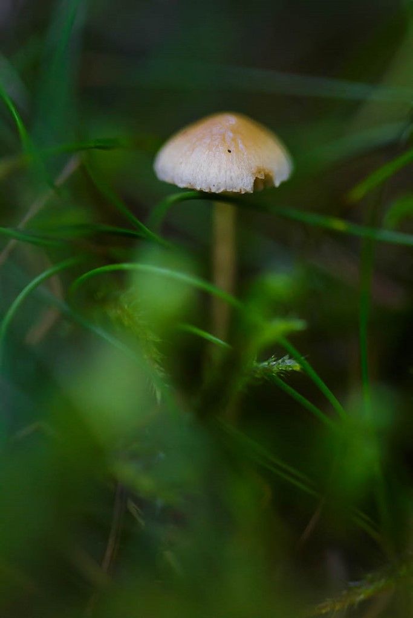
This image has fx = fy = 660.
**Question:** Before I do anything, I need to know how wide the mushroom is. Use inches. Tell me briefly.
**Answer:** About 0.6 inches, judging by the image.

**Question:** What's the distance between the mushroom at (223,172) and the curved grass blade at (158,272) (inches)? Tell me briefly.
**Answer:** About 0.6 inches apart.

